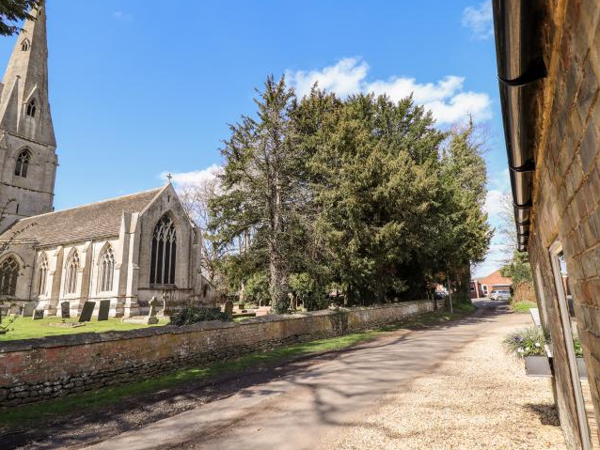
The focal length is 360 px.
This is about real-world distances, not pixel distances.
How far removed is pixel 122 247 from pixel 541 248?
28.6m

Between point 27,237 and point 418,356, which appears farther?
point 27,237

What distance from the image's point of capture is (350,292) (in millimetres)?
25679

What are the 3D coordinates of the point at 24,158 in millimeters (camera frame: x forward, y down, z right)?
(40372, -7657, -31450)

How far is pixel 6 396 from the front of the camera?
7207 mm

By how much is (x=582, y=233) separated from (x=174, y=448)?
584 cm

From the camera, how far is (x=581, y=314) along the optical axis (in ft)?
6.85

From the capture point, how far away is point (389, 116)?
1061 inches

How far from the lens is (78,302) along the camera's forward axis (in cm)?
2916

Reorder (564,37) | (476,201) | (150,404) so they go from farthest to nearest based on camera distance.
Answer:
(476,201)
(150,404)
(564,37)

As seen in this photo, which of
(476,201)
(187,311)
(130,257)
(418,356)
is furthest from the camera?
(476,201)

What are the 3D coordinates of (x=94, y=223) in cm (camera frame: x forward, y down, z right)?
(3200, -19, -1854)

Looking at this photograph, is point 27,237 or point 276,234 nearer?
point 276,234

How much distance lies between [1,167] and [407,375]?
46.1 meters

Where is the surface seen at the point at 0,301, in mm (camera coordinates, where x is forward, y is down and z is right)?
(7413, 1592, -6281)

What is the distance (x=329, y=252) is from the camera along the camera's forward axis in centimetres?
1782

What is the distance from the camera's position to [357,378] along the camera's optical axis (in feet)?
29.0

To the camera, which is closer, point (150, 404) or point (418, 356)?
point (150, 404)

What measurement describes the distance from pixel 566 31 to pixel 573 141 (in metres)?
0.46

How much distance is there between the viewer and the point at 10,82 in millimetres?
40659

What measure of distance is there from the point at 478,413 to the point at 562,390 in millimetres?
2372

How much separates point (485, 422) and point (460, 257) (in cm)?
2266

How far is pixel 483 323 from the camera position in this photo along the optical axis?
20813 millimetres
